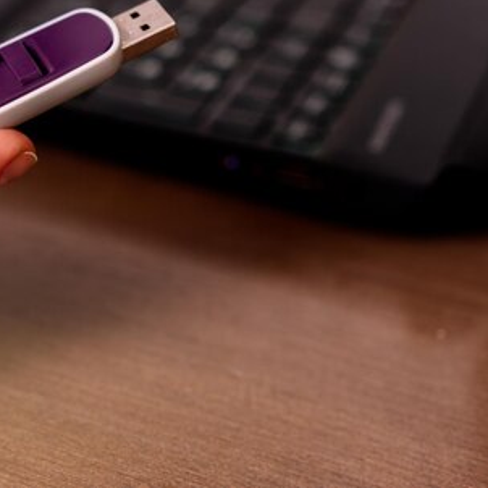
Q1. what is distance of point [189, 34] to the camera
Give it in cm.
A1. 42.6cm

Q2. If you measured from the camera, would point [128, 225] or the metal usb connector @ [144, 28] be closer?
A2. the metal usb connector @ [144, 28]

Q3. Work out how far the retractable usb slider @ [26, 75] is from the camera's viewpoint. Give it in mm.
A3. 316mm

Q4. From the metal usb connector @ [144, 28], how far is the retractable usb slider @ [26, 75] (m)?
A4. 0.026m

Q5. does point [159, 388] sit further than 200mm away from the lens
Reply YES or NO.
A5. YES

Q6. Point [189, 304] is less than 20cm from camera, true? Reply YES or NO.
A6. NO

